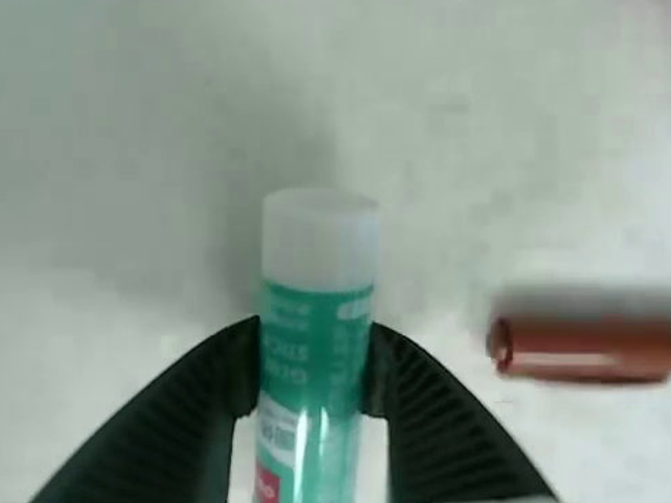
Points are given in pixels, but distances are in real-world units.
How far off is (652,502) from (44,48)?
0.218m

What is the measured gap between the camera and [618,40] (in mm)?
149

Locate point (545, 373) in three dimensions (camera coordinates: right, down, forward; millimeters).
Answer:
(55, 32, 168)

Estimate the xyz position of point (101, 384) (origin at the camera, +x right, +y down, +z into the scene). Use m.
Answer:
(-0.061, 0.035, 0.161)

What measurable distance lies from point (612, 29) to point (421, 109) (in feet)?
0.155

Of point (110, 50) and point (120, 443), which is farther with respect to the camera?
point (110, 50)

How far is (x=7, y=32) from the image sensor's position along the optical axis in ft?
0.423

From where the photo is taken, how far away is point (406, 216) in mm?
157

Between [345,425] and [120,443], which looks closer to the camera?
[120,443]

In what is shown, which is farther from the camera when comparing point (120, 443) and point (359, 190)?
point (359, 190)

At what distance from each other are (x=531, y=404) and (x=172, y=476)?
0.125 m

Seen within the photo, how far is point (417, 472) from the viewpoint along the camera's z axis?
0.093 m

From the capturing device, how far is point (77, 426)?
0.541 ft

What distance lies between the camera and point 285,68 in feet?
0.459

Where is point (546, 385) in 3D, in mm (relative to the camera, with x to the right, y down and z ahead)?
(60, 38, 182)

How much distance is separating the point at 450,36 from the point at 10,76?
0.321 feet

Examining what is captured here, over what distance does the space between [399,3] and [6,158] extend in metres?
0.095

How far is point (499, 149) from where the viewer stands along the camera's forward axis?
0.154m

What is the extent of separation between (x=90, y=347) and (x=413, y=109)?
3.93 inches

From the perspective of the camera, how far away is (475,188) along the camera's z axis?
157 millimetres

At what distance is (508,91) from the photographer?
0.149 m
